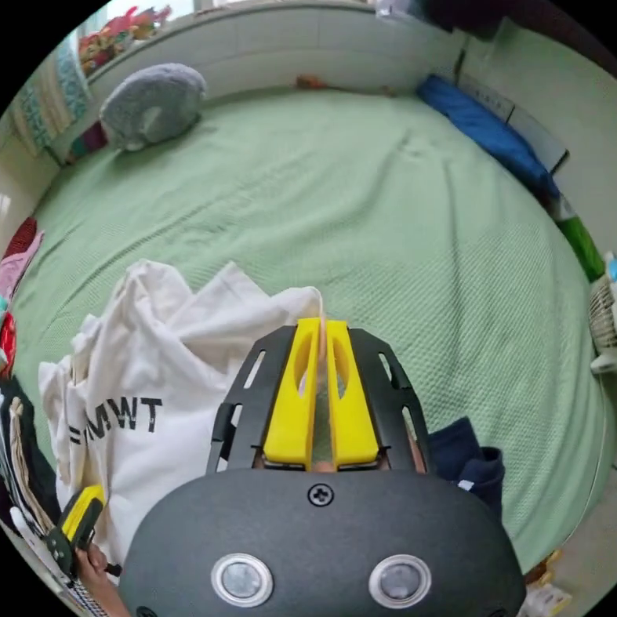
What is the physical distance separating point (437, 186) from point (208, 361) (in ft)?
1.574

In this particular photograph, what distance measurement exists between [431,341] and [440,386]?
54 millimetres

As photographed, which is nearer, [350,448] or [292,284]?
[350,448]

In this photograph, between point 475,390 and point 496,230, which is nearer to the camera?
point 475,390

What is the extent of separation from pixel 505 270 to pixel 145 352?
0.543 metres

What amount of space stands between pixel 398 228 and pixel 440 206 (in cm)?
11.7

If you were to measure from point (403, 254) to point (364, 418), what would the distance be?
0.268m

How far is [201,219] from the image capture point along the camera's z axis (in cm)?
34.8

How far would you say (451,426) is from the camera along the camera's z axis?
0.165 m

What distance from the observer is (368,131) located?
44.8 centimetres

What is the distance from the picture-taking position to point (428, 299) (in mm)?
250

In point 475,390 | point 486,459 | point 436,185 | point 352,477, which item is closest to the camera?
point 352,477

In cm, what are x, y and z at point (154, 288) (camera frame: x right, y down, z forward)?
(-21.4, -3.2, 26.3)

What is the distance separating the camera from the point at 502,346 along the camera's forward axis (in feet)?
0.740

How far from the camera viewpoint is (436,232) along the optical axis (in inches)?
11.70

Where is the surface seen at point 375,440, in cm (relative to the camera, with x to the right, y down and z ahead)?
(2.0, 4.1, 5.8)

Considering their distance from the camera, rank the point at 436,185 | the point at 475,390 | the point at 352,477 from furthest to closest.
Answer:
the point at 436,185 > the point at 475,390 > the point at 352,477

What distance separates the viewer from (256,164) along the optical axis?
0.405 meters

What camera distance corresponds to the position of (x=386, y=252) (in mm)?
283

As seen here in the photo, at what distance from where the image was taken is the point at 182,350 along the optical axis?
0.215m

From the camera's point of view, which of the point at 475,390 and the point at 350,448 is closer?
the point at 350,448

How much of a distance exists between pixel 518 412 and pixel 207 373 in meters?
0.397

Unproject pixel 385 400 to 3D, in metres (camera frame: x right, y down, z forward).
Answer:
(0.027, 0.032, 0.070)
